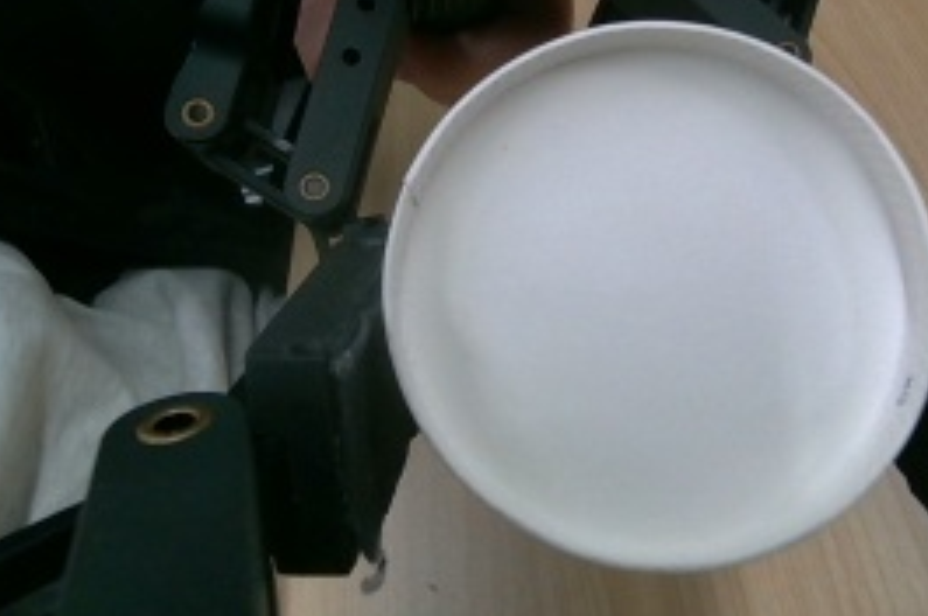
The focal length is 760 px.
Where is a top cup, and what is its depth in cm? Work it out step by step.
Location: (663, 281)
Edges: (465, 98), (859, 491)
Span in the image = √((859 − 465)² + (491 − 98)²) = 556 px
Actual span ≈ 5.4 cm
Distance from the camera = focal length × actual span / span in the image = 760 × 5.4 / 556 = 7.4 cm
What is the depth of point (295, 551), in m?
0.072
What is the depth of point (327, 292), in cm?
8.0
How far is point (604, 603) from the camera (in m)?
0.211
